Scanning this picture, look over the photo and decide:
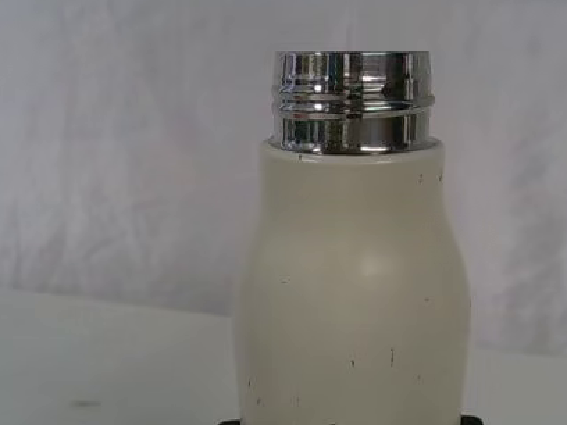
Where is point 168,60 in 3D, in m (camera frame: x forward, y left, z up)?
(0.546, 0.108, 0.144)

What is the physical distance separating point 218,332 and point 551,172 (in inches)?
13.23

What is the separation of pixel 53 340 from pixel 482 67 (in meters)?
0.44

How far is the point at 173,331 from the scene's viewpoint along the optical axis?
19.22 inches

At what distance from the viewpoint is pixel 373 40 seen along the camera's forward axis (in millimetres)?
500

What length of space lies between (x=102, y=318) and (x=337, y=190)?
1.432ft

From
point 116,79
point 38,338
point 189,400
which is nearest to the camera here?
point 189,400

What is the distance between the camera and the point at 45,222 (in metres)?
0.62

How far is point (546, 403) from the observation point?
0.38 meters

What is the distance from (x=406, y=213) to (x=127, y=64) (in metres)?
0.49

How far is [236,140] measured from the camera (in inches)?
21.49

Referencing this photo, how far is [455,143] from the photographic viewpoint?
1.651ft

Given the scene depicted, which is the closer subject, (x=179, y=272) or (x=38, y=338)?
(x=38, y=338)

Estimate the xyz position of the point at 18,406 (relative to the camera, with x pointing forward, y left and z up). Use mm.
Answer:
(374, 179, -132)

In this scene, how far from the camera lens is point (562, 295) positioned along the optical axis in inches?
19.92

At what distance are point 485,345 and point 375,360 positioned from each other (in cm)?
45.6

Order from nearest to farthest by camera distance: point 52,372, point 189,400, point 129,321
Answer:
point 189,400 → point 52,372 → point 129,321

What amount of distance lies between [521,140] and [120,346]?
1.299ft

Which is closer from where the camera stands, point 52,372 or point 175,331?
point 52,372

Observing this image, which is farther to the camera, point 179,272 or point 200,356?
point 179,272

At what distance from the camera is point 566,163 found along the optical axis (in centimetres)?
48.3

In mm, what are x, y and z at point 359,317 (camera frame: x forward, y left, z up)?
(127, -18, -25)

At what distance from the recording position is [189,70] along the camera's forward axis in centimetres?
54.3
